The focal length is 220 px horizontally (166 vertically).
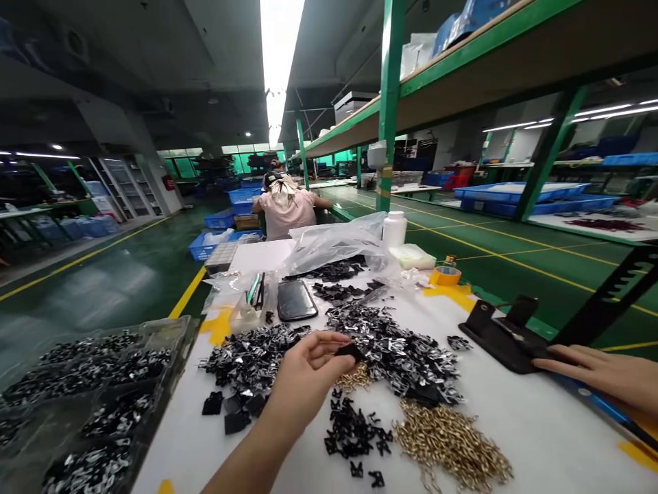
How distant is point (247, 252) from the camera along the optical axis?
0.83 m

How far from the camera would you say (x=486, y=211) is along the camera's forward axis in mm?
1325

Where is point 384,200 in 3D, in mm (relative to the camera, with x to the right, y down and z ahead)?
(202, -233, 862)

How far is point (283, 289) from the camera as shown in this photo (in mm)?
593

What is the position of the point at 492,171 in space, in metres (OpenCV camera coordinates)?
(3.829, -2.373, 5.752)

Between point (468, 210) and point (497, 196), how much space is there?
15.3 centimetres

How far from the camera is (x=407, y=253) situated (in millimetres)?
675

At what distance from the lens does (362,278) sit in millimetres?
618

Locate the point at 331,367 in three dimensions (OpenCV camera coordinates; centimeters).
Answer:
(0.1, 15.8, 21.8)

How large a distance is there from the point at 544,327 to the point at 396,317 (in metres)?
0.27

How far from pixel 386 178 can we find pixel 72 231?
5.01 m

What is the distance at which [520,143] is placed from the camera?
18.796 ft

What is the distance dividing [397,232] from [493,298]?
1.022 ft

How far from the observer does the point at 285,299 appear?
586 mm

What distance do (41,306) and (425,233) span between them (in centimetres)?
322.6

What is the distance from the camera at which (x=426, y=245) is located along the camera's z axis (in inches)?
44.52

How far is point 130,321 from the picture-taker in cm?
136.3

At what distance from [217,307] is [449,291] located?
54.8 centimetres
